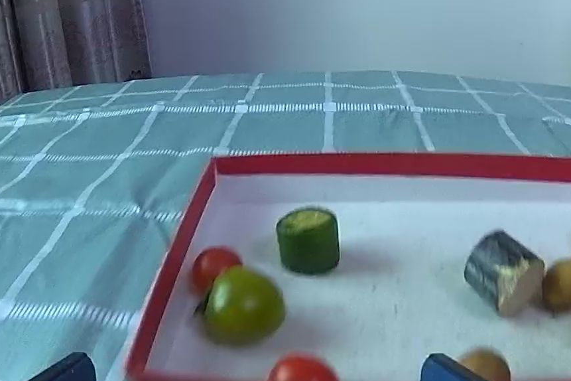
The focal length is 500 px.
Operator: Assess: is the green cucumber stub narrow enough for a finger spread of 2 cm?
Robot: no
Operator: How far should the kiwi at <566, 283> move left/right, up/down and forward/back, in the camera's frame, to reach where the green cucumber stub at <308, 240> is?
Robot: left 12.9 cm; up 2.2 cm; forward 3.8 cm
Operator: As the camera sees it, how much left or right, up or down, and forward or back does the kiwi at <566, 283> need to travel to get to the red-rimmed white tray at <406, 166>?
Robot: left 5.7 cm; up 7.0 cm; forward 10.2 cm
